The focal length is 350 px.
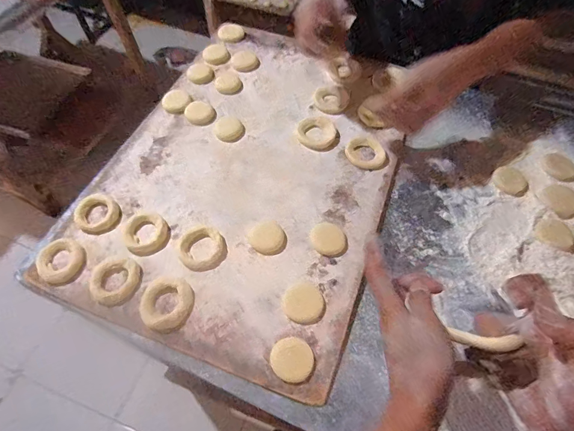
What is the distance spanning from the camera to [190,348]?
426mm

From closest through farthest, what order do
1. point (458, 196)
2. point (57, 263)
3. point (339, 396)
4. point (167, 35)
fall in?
point (339, 396) < point (57, 263) < point (458, 196) < point (167, 35)

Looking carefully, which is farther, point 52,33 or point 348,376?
point 52,33

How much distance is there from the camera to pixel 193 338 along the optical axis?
430 mm

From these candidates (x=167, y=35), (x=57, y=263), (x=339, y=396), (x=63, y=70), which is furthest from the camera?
(x=167, y=35)

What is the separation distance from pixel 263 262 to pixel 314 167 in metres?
0.180

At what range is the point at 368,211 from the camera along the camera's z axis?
52.3 centimetres

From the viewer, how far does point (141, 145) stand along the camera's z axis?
0.589 metres

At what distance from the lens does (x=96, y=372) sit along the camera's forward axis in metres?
1.351

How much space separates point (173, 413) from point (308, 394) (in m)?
1.028

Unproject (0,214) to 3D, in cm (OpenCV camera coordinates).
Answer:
(-137.4, -0.4, 168.0)

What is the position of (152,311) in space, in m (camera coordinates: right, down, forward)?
(-0.169, 0.121, 0.442)

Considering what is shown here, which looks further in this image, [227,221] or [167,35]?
[167,35]

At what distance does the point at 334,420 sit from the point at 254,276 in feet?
0.633

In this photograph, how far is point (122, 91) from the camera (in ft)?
6.124

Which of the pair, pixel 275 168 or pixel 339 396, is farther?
pixel 275 168

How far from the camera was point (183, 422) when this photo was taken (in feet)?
3.911

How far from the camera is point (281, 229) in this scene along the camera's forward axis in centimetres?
50.8

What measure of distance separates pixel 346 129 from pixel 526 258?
0.335 metres

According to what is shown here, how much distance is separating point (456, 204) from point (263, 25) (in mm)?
1713

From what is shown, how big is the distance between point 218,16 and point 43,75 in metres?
0.878

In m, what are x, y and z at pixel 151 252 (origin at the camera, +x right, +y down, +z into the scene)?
(-0.188, 0.051, 0.485)

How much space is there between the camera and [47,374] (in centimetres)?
134.6
